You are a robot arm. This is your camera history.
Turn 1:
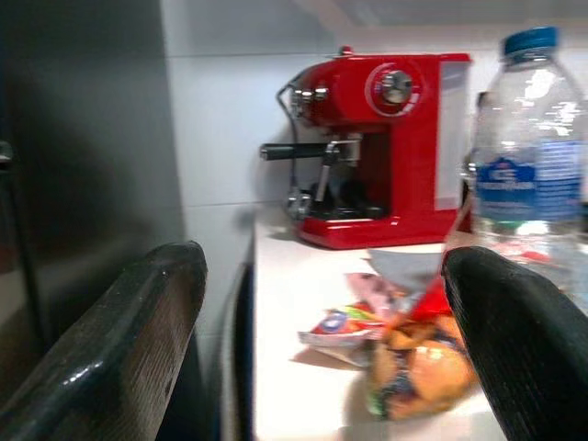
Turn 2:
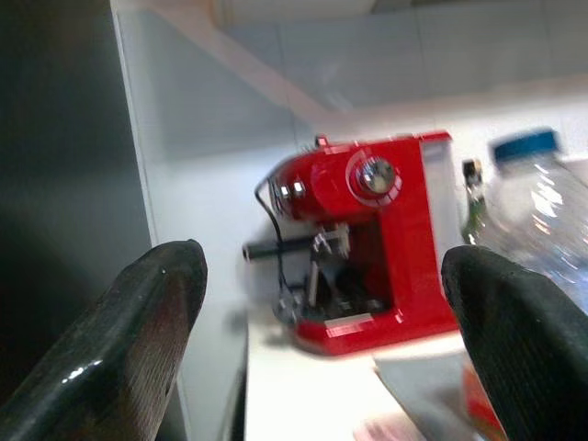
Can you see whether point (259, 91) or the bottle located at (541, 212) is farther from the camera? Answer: point (259, 91)
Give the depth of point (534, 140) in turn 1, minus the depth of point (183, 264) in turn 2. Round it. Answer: 13 cm
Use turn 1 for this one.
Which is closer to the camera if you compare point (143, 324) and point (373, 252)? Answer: point (143, 324)
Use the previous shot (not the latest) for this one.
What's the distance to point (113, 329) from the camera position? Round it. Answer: 6 cm
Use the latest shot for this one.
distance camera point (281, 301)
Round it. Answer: 52 cm
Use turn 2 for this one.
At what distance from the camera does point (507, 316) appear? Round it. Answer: 7 cm
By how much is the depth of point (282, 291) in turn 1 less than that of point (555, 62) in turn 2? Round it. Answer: 45 cm
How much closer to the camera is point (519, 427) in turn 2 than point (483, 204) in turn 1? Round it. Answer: 16 cm
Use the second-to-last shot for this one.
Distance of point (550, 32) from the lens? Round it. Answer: 22 cm
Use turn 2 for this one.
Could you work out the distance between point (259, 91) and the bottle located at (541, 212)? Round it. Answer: 60 cm
